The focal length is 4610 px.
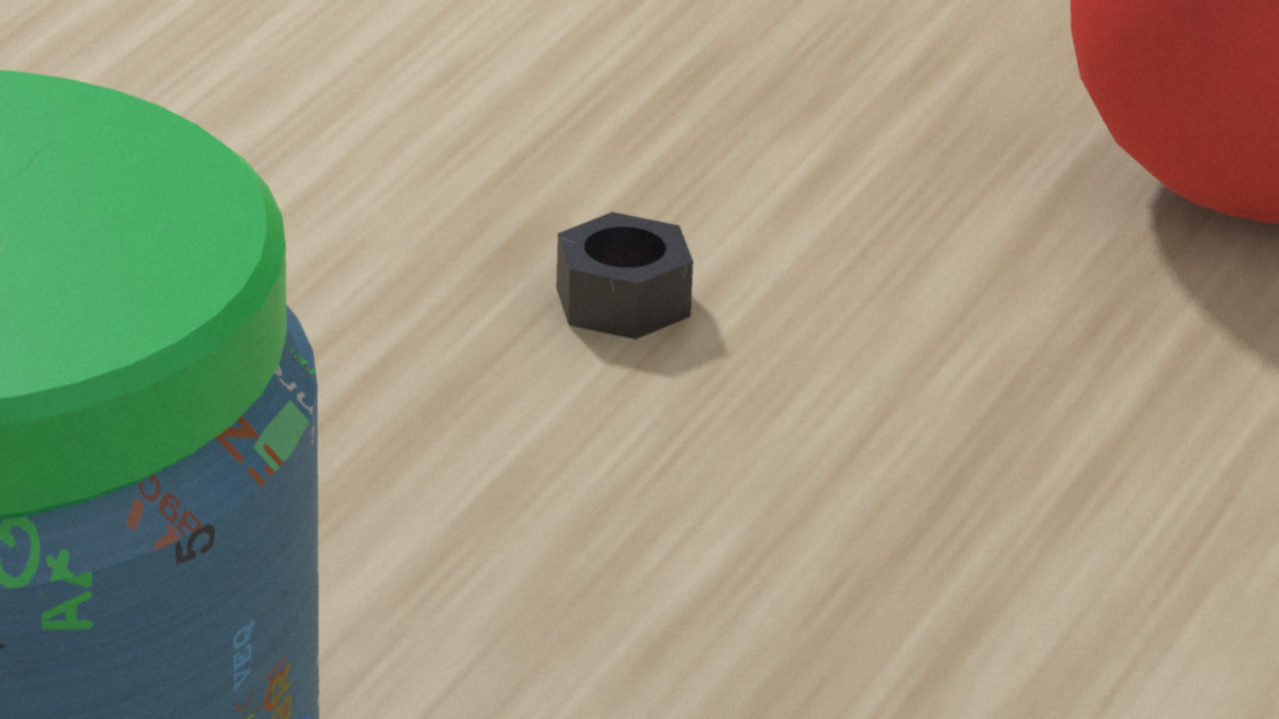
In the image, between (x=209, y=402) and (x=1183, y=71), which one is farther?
(x=1183, y=71)

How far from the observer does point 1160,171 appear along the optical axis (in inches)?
28.67

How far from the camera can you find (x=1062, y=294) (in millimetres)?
722

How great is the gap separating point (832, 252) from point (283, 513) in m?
0.238

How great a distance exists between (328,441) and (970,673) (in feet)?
0.349

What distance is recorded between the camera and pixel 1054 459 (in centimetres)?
68.1

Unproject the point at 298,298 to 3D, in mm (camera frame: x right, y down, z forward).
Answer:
(-53, -10, 713)

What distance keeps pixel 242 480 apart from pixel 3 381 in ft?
0.106

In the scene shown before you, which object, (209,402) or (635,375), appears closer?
(209,402)

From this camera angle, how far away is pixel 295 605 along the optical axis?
1.691 ft

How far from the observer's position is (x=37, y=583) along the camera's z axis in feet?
1.577

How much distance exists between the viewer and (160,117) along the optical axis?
527mm

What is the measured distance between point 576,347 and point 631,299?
0.011 metres

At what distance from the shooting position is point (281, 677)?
1.693ft

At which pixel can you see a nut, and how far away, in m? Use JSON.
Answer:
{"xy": [624, 275], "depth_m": 0.702}

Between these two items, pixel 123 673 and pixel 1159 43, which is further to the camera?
pixel 1159 43

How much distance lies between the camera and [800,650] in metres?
0.637

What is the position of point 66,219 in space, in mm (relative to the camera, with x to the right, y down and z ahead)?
(-63, -15, 506)
